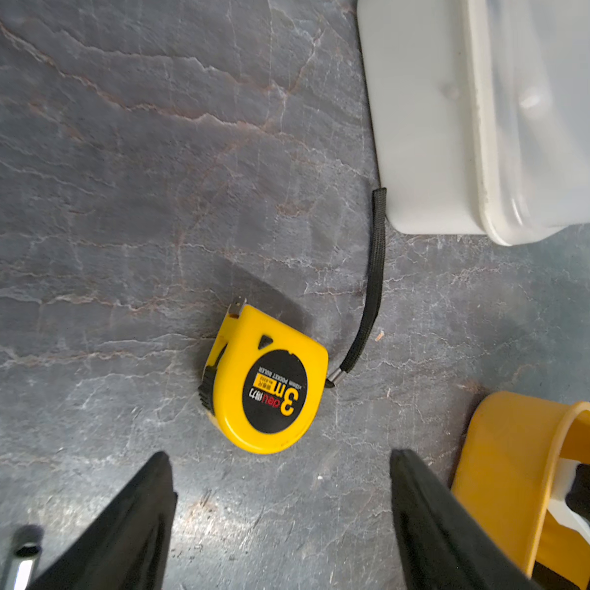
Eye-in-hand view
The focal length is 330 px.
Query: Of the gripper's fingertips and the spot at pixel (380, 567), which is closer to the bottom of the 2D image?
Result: The spot at pixel (380, 567) is closer to the bottom edge than the gripper's fingertips.
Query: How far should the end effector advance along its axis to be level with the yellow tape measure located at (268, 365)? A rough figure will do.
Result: That'd be 5 centimetres.
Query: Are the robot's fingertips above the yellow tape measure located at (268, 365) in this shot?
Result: No.
